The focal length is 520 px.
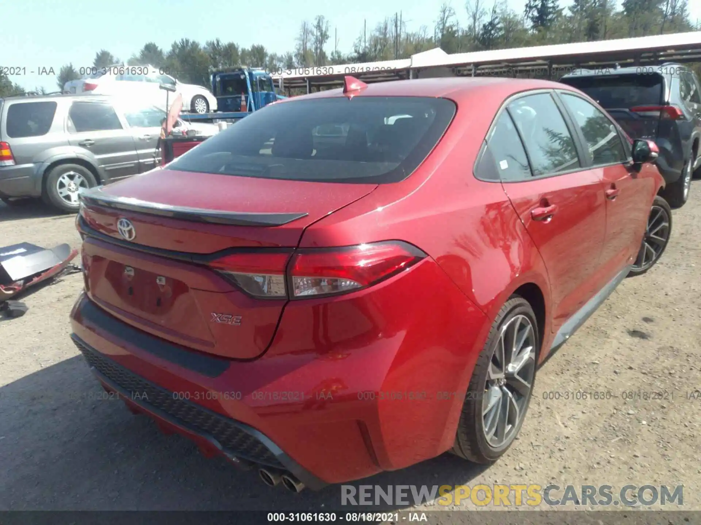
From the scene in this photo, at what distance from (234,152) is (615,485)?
2312 millimetres

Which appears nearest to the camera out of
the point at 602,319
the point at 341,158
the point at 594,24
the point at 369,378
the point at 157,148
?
the point at 369,378

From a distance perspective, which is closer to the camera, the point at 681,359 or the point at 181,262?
the point at 181,262

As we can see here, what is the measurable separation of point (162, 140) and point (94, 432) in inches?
189

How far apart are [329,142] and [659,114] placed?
5.55 metres

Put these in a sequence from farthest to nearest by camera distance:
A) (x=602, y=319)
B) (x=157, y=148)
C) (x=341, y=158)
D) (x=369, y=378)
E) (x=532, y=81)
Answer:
(x=157, y=148)
(x=602, y=319)
(x=532, y=81)
(x=341, y=158)
(x=369, y=378)

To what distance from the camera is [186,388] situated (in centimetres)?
179

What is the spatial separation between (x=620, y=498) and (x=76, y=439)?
2.59 meters

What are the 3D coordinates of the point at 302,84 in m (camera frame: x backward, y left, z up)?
(-29.25, 2.69, 10.08)

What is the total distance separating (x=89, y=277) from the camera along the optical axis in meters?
2.30

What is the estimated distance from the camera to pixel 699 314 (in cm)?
385

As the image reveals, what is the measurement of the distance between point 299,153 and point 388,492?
1569 mm

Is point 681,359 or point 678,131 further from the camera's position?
point 678,131

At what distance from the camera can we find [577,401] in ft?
9.44

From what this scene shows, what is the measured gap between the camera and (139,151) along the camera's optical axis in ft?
28.1

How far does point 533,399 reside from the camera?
9.57 feet

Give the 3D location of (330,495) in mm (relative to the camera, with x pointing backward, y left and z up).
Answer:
(-2283, 86, -1028)

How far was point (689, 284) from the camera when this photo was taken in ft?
14.4

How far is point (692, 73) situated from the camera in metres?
8.02

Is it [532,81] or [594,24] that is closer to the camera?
[532,81]

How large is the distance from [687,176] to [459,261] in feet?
21.7

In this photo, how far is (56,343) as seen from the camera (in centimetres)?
366

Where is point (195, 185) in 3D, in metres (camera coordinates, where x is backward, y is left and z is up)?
(-2.12, 0.63, 0.32)
